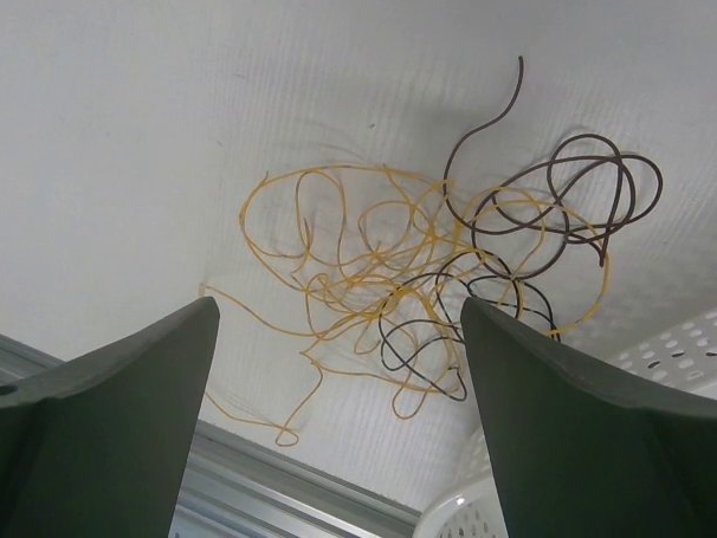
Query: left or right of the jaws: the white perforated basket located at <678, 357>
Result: Right
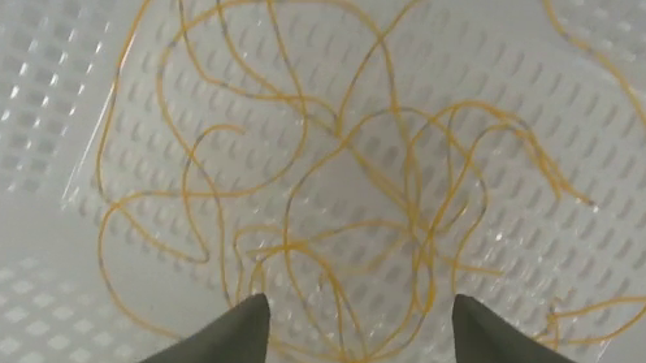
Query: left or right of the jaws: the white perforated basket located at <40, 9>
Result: Left
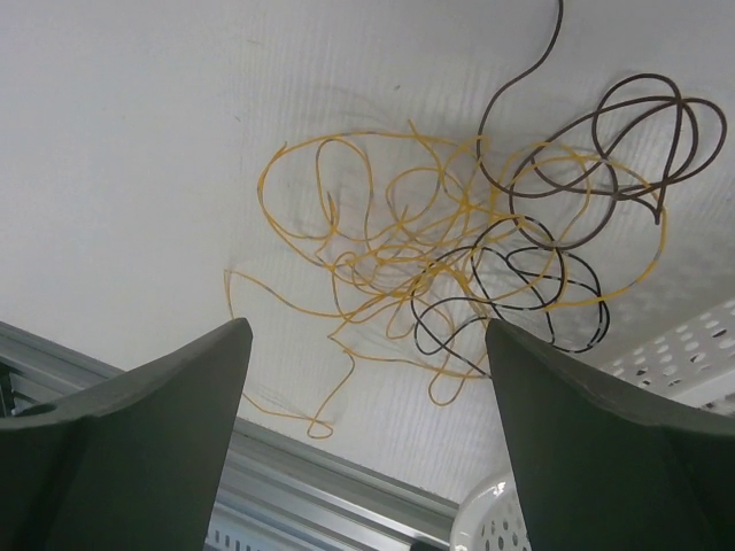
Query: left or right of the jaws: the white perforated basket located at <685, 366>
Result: Right
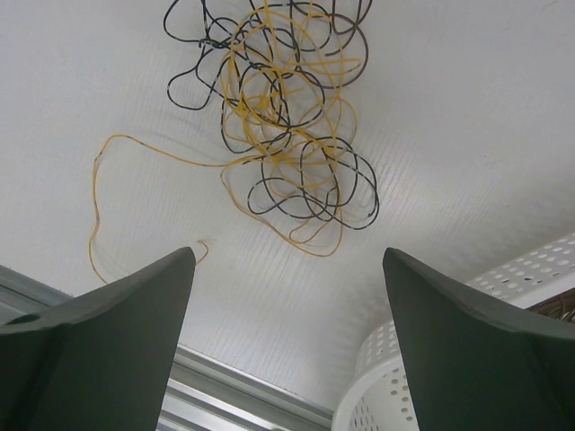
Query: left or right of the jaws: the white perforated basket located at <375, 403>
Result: Right
